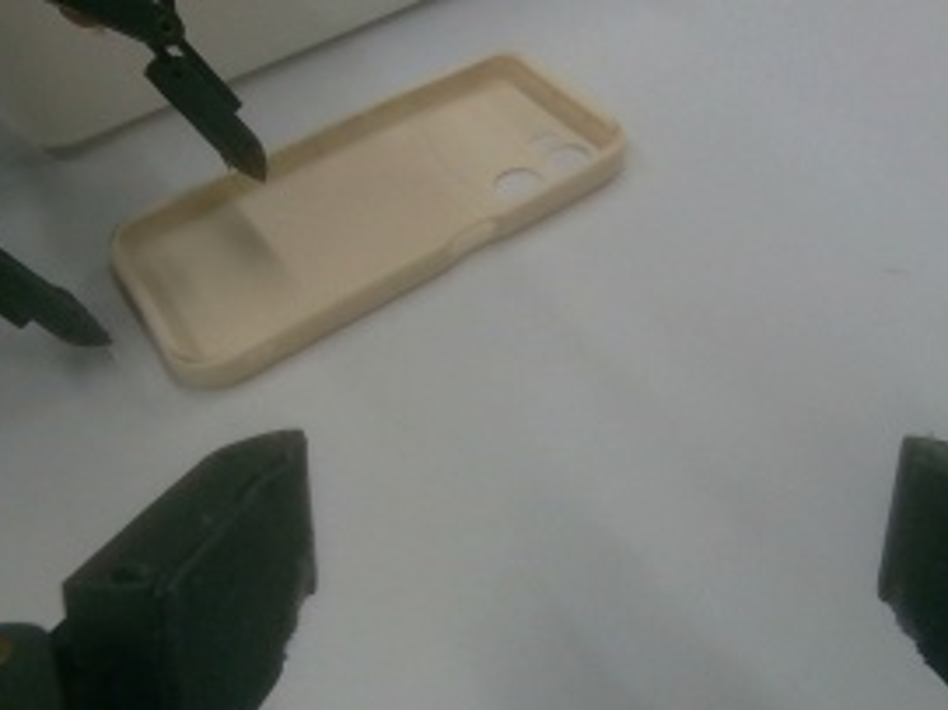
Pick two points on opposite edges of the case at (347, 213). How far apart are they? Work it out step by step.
Physical size ≈ 17.2 cm
Edge pixels: (145, 323), (570, 94)
Size in the image = √((570 − 145)² + (323 − 94)²) = 483 px
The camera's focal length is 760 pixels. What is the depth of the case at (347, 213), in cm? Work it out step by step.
Depth = focal length × physical size ÷ size in the image = 760 × 17.2 ÷ 483 = 27.1 cm
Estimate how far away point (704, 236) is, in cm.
24.8
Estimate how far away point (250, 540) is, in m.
0.079
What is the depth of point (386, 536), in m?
0.195
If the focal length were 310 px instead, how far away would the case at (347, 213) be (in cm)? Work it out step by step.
Depth = focal length × physical size ÷ size in the image = 310 × 17.2 ÷ 483 = 11.0 cm
